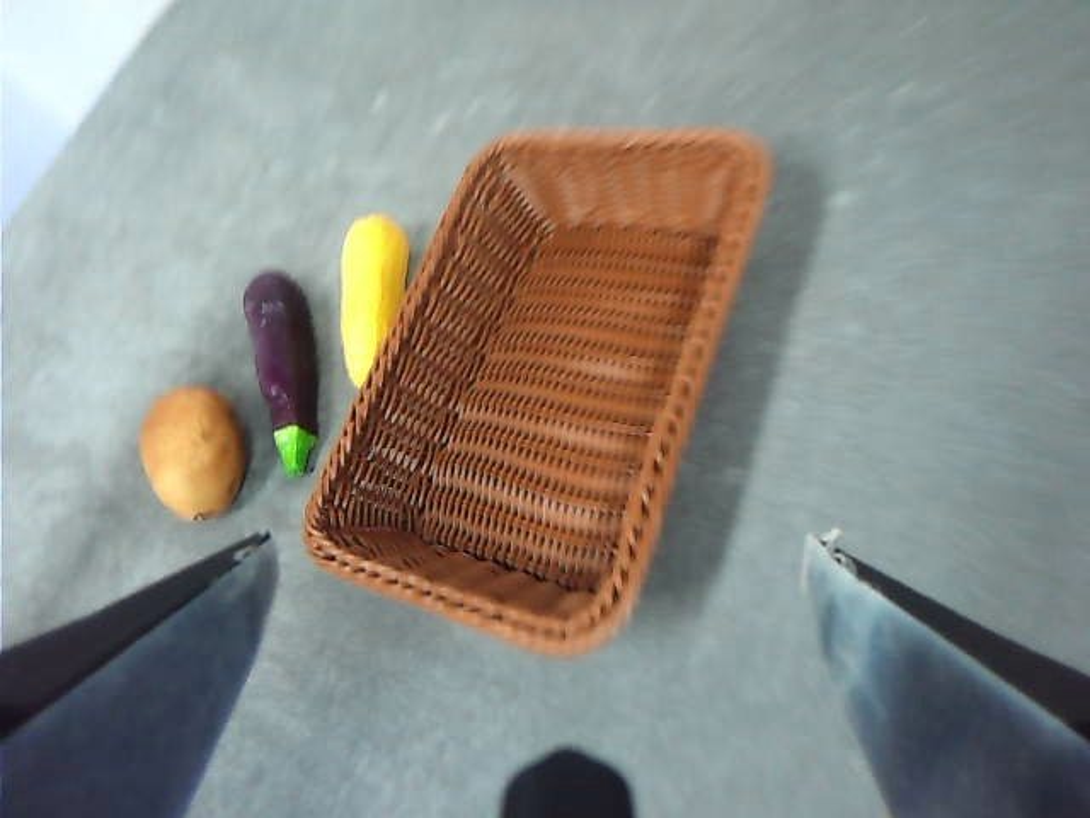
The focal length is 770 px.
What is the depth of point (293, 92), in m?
0.719
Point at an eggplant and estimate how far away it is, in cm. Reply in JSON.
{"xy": [275, 302], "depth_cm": 54.1}
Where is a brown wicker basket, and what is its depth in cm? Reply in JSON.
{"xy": [494, 486], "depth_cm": 44.3}
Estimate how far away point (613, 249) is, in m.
0.490
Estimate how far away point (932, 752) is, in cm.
9.7
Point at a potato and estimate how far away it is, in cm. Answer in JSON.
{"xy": [191, 435], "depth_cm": 48.6}
